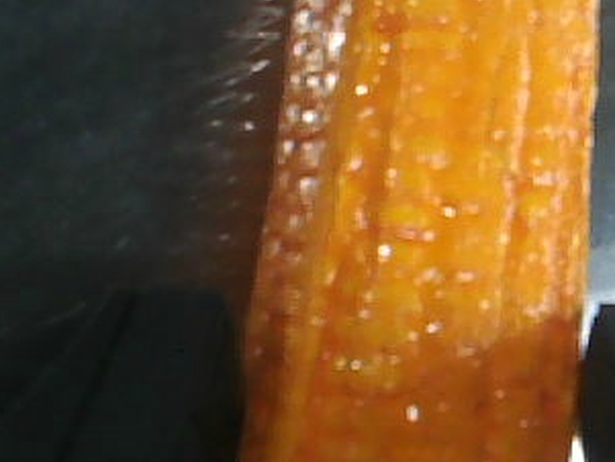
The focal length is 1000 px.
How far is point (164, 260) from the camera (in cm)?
13.8
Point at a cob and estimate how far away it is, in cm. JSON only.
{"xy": [413, 334], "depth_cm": 10.2}
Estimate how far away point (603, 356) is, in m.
0.105
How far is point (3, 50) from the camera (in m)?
0.134
